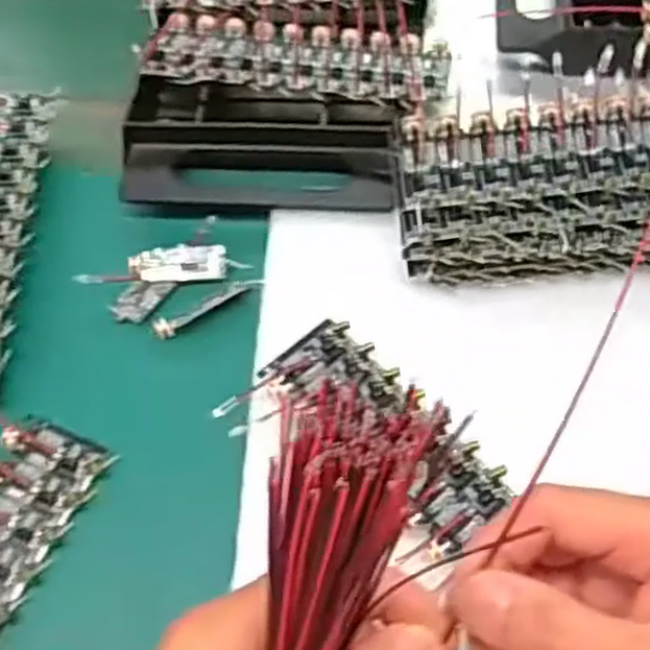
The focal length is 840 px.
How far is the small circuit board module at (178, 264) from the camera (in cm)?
39.9
